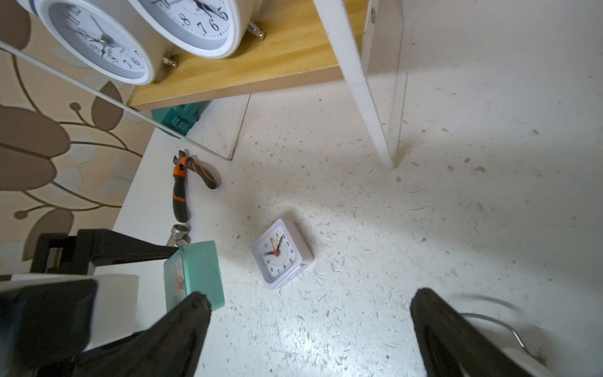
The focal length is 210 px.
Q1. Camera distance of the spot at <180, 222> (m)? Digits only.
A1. 0.400

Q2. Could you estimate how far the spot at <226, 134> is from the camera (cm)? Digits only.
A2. 41.2

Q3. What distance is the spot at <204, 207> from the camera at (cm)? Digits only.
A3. 38.0

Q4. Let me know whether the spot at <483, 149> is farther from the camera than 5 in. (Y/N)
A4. Y

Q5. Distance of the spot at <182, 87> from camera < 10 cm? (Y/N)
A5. N

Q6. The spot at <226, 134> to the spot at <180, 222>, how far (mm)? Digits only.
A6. 180

